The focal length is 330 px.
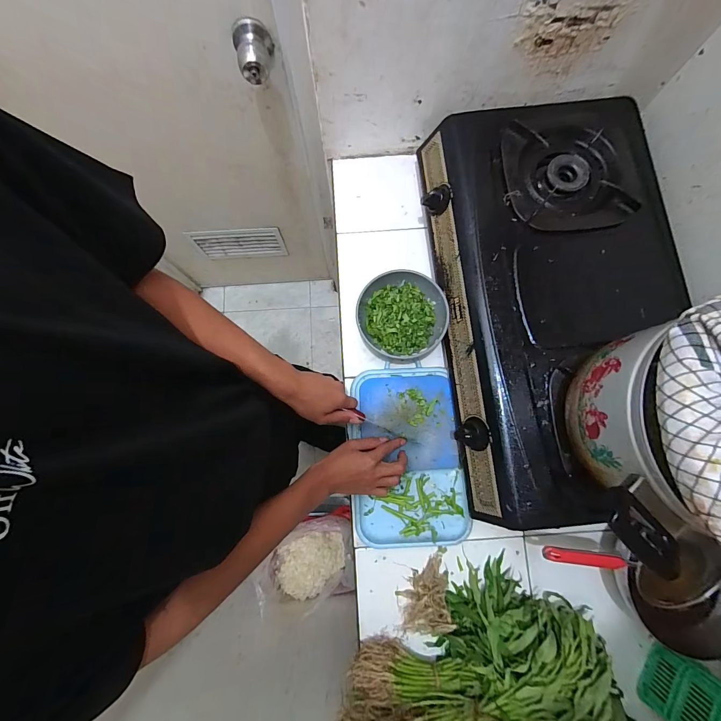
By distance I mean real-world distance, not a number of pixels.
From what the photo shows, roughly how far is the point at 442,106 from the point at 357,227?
0.257 m

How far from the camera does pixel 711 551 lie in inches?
20.69

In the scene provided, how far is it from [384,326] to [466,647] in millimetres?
524

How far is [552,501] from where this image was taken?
478 mm

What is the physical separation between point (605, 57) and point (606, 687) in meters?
0.956

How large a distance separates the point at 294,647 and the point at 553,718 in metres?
0.564

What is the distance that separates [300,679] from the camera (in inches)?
26.97

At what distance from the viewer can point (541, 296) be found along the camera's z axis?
528 mm

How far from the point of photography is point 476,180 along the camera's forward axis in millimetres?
571

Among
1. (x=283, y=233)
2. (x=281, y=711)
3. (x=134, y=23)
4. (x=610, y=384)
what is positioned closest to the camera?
(x=610, y=384)

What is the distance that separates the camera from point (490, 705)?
452mm

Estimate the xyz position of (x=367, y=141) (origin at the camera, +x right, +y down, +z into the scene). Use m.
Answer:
(0.014, -0.444, 0.670)

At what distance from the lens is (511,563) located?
573 millimetres

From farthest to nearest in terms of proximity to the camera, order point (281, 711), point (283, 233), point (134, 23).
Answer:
point (283, 233) > point (281, 711) > point (134, 23)

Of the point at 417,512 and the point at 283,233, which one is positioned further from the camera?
the point at 283,233

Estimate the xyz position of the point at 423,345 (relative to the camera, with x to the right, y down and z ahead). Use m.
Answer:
(0.115, -0.028, 0.610)

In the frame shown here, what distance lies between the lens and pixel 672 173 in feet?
1.906

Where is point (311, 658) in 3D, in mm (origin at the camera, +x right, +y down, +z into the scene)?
(-109, 666, 740)

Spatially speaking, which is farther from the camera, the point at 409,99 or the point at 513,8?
the point at 409,99

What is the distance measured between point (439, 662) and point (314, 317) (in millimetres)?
1199

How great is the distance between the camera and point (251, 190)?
34.97 inches

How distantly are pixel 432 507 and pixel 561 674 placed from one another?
266 mm

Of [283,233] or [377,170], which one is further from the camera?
[283,233]
